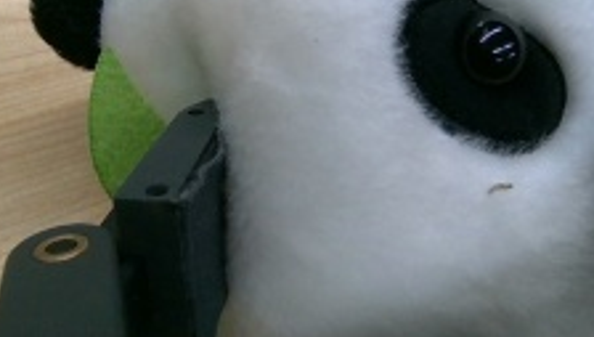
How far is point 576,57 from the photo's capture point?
0.077 m

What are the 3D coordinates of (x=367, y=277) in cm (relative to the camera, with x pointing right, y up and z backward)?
(1.0, -1.4, -7.7)

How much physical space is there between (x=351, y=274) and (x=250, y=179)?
20 millimetres

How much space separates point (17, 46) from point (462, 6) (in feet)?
0.460

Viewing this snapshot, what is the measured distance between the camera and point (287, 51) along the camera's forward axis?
0.083 metres

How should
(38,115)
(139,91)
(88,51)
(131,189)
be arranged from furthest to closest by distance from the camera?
(38,115) > (88,51) > (139,91) > (131,189)

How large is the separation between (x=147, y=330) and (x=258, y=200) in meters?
0.022

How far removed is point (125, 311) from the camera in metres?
0.064

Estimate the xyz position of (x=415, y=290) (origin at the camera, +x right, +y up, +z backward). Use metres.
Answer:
(0.016, -0.016, -0.076)

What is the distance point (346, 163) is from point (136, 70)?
0.189 feet

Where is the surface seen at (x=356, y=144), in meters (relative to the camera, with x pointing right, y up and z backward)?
(0.008, 0.003, -0.077)

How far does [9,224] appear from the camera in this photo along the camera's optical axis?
0.479 ft

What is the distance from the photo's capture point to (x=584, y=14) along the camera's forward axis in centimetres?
7.6

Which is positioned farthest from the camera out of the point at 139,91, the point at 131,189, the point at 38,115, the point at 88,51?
the point at 38,115

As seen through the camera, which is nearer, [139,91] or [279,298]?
[279,298]

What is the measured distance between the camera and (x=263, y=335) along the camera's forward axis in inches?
3.35

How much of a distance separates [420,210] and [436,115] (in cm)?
1.3

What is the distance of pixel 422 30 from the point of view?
0.077m

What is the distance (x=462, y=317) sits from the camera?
0.078 metres

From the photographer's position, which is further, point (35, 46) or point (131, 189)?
point (35, 46)

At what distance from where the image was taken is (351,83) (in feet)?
0.253

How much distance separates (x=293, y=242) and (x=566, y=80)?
0.045m

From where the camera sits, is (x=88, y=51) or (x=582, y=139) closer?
(x=582, y=139)
